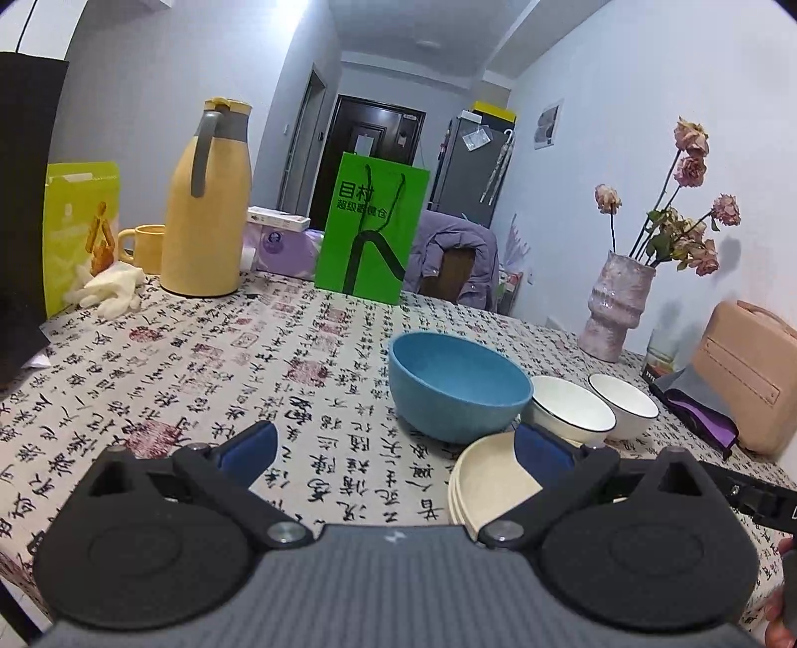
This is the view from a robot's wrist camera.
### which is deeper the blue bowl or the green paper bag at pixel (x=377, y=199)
the green paper bag

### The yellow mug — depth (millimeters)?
565 mm

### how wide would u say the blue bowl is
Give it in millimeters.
128 mm

